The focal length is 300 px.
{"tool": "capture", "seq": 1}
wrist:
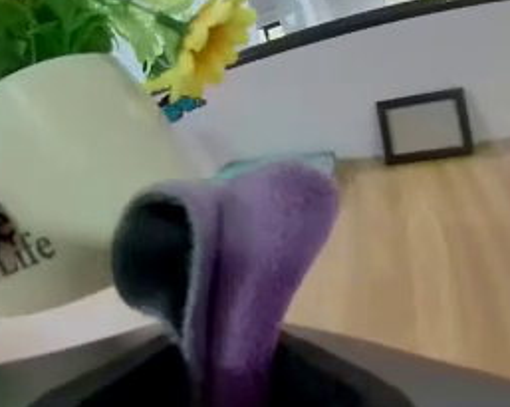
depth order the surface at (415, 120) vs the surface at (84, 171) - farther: the surface at (415, 120)
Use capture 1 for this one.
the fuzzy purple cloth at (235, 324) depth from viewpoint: 6.3 cm
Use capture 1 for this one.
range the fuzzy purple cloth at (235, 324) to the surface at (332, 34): 53.8 cm
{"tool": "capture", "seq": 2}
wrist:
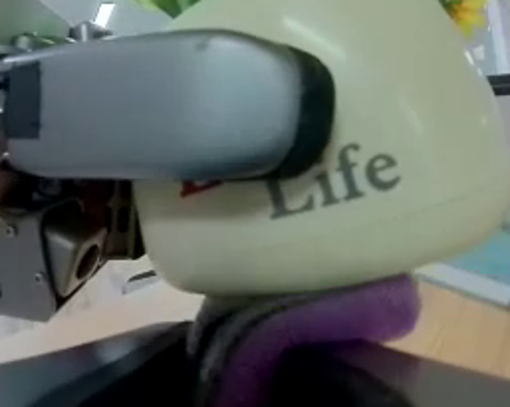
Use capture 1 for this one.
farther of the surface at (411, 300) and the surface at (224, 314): the surface at (411, 300)
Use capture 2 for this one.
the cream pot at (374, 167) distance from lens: 5.5 cm
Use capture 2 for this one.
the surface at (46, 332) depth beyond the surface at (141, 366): 32.7 cm
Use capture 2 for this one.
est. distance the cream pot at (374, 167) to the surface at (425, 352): 32.8 cm
